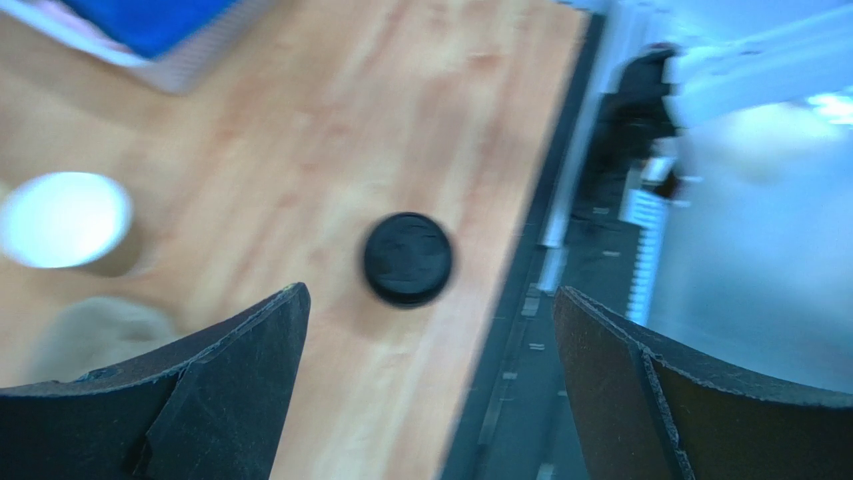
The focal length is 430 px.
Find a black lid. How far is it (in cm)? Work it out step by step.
Pixel: (407, 247)
Edges: (407, 213), (407, 307)
Apparent size = 307 - 213 = 94 px
Actual size: about 8.3 cm
Depth = focal length * actual size / apparent size = 430 * 8.3 / 94 = 38.0 cm
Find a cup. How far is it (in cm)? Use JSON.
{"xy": [69, 225], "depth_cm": 36.9}
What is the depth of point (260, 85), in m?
0.536
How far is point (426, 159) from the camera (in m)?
0.528
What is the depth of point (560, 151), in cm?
55.3
